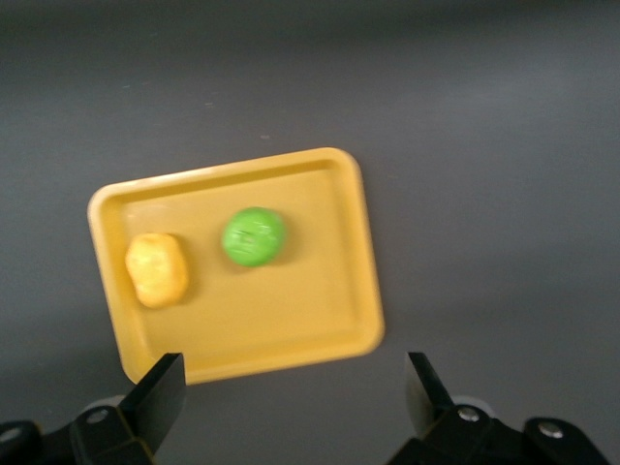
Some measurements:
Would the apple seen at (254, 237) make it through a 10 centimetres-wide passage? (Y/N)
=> Y
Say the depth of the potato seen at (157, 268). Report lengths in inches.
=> 17.0 inches
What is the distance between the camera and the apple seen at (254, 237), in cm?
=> 42.0 centimetres
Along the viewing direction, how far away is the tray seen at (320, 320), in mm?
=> 499 millimetres
